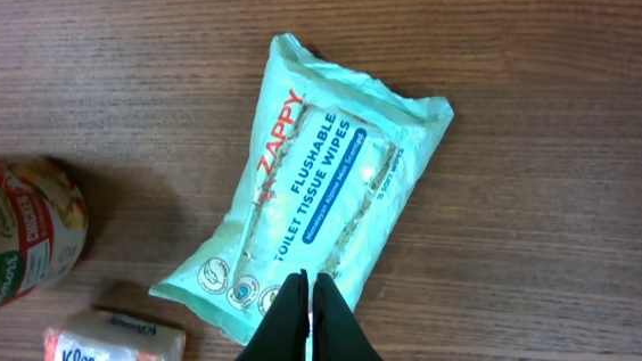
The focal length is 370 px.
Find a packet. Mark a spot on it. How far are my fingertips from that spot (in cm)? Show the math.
Where the fingertips would meet: pixel (308, 291), depth ≈ 9.5 cm
Packet: pixel (344, 140), depth ≈ 13.9 cm
Forward = object depth - fingertip depth = 13.9 - 9.5 = 4.4 cm
Right of the fingertips ≈ 1.3 cm
Down from the fingertips ≈ -4.0 cm
Distance = √(forward² + right² + down²) = √(4.4² + 1.3² + (-4.0)²) = 6.1 cm
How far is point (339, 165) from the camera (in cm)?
14.0
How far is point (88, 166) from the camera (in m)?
0.179
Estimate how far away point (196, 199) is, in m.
0.175
